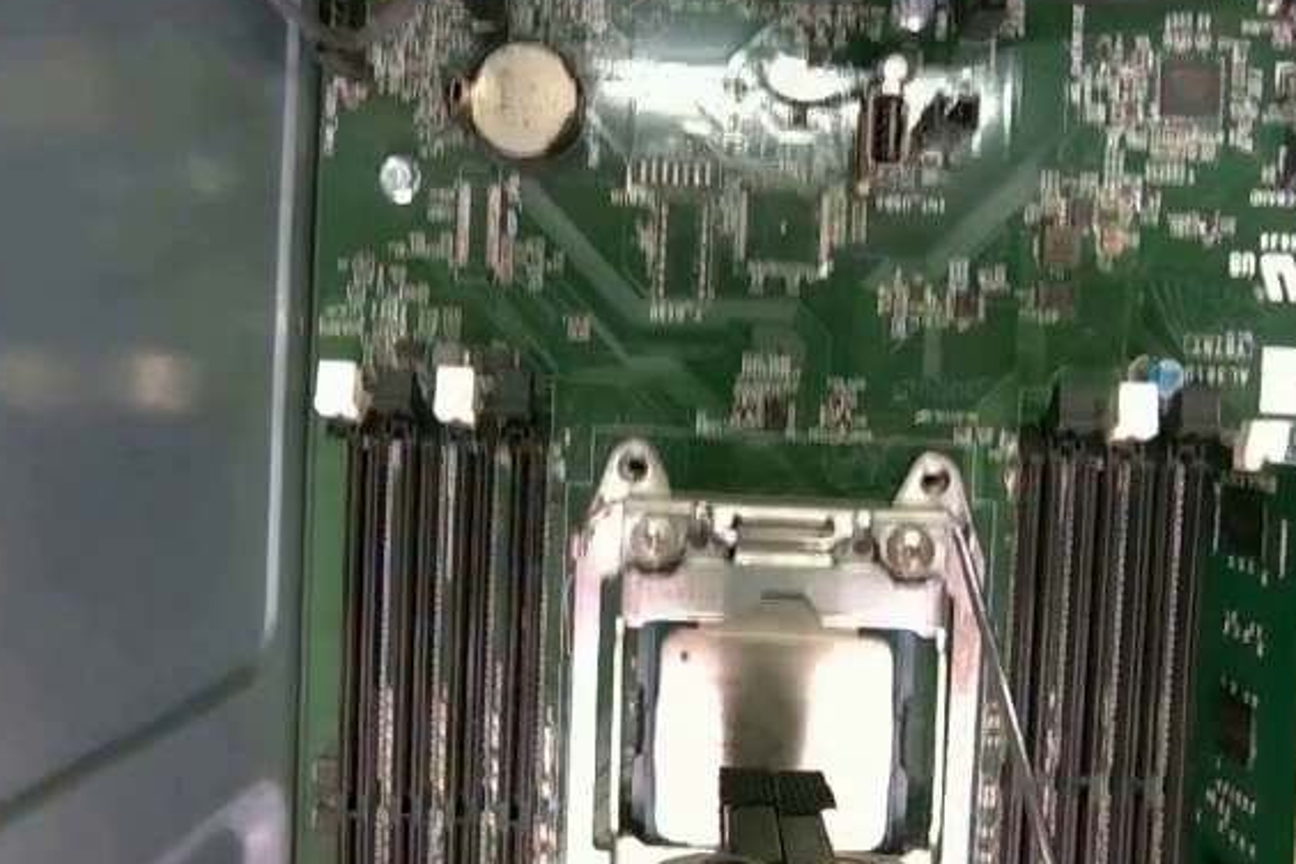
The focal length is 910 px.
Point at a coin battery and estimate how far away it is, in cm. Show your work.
Location: (522, 99)
Edges: (525, 42), (525, 159)
Size in pixels = 159 − 42 = 117 px
True size ≈ 2.1 cm
Depth = focal length × true size ÷ size in pixels = 910 × 2.1 ÷ 117 = 16.3 cm
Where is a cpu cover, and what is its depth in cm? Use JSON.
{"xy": [777, 545], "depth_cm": 16.4}
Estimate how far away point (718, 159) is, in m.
0.169
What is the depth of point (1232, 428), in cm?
16.8
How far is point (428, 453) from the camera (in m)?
0.167
